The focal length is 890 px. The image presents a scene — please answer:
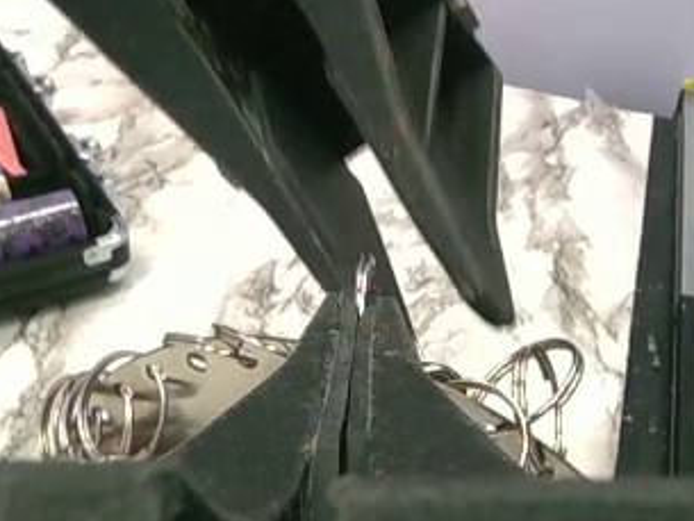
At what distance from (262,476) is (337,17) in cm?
11.1

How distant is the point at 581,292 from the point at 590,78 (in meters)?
0.306

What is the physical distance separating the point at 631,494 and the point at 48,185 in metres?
0.524

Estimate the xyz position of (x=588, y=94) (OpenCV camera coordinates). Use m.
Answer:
(0.213, -0.146, 0.766)

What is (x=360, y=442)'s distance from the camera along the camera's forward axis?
0.088 m

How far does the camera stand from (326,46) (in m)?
0.169

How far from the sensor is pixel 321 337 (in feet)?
0.408

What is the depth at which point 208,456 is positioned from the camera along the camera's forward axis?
8.4 cm

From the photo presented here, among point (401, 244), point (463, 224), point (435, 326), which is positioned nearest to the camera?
point (463, 224)

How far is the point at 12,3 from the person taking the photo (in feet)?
2.638

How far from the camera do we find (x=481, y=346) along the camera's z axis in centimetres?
47.6

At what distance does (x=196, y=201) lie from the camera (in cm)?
57.0

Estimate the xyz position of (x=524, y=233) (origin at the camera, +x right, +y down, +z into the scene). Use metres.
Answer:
(0.114, -0.018, 0.563)

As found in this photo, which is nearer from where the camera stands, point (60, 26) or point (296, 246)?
point (296, 246)

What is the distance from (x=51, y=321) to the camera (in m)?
0.476

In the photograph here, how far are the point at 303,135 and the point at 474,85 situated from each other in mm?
43

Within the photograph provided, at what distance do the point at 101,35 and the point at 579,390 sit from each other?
0.342 metres

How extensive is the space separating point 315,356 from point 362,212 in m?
0.101

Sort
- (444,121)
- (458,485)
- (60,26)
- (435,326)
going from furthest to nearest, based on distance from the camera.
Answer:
(60,26), (435,326), (444,121), (458,485)

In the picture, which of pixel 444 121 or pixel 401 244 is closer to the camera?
pixel 444 121

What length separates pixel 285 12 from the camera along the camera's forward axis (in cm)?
20.2

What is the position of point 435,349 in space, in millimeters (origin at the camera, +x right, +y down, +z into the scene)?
(48, 47, 474)

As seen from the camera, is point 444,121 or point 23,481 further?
point 444,121
